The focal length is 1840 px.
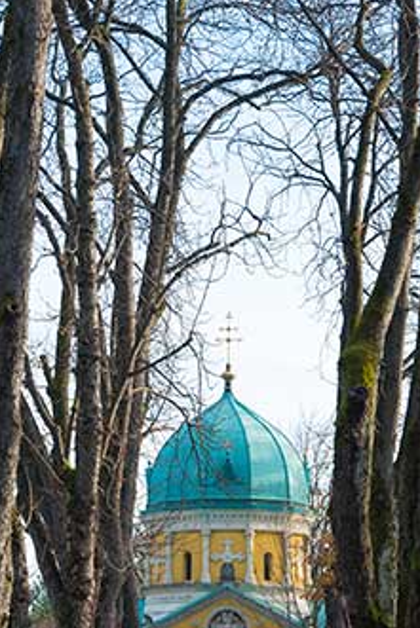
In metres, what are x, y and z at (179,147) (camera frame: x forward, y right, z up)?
(23.99, -0.40, 2.15)

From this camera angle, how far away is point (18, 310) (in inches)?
565

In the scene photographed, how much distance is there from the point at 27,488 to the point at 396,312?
5.39 metres

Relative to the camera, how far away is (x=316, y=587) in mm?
39696

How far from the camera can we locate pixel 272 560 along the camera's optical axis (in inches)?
2585

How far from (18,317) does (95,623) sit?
13.7 metres

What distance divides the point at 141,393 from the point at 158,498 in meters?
36.4

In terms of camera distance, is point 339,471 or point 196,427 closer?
point 339,471

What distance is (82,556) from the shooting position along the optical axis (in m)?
19.3

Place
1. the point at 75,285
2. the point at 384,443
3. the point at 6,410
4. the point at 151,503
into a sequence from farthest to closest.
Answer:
the point at 151,503 → the point at 75,285 → the point at 384,443 → the point at 6,410

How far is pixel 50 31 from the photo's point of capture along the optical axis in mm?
14995

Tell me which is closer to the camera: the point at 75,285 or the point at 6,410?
the point at 6,410

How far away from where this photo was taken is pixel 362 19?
18.1 m

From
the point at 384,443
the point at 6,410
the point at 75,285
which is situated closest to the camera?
the point at 6,410

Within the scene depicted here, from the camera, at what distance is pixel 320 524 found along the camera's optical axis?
122 ft

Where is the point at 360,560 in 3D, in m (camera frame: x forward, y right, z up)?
(14.64, 1.20, -1.97)

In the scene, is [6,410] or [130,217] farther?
[130,217]

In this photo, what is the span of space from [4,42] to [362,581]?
5.13 m

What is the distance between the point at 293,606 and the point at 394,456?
1669 inches

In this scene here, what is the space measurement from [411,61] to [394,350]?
11.1 feet

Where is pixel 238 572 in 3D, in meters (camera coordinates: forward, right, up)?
(65.34, 1.03, -9.21)

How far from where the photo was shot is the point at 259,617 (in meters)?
63.6

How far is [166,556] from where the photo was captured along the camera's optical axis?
6603cm
